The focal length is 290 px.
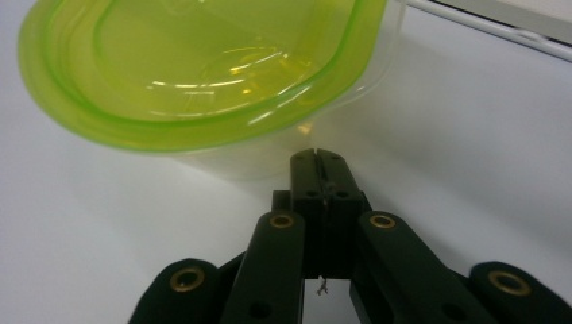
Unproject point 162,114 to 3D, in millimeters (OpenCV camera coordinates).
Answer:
(-56, -22, 134)

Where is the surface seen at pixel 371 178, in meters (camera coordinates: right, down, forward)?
(0.034, 0.007, 0.117)

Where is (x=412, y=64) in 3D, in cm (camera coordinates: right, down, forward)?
(5.9, -4.6, 13.7)

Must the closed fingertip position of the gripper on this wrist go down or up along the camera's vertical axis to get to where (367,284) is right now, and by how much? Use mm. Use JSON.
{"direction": "down", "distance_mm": 22}

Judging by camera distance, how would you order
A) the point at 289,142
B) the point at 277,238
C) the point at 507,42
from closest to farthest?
1. the point at 277,238
2. the point at 289,142
3. the point at 507,42

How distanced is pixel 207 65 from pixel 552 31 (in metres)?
0.15

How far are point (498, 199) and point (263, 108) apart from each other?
94 mm

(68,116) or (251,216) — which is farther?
(68,116)

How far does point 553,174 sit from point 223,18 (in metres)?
0.17

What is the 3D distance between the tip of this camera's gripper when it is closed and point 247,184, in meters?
0.02

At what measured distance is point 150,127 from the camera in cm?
12.5

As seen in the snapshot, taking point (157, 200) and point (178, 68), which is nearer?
point (157, 200)

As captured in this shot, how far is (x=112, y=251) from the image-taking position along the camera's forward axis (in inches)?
4.71

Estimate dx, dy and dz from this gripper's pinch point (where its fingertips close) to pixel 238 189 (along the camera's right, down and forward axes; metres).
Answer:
(-0.028, 0.005, 0.009)

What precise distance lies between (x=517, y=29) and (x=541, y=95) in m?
0.03

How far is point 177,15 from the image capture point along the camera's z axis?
17.2cm

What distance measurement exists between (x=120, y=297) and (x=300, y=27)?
0.15 meters

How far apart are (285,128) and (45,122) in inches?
5.23

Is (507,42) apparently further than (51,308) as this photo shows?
Yes

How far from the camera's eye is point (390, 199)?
4.44 inches

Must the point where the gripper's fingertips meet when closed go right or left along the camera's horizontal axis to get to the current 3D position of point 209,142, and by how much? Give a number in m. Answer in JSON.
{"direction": "left", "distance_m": 0.038}

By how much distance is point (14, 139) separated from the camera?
0.15 m

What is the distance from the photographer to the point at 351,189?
7.9 centimetres

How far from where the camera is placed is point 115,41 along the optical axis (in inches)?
6.71

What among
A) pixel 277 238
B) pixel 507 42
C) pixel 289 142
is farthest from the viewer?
pixel 507 42

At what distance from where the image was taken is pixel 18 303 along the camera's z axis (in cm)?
11.6

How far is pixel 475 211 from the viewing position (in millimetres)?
107
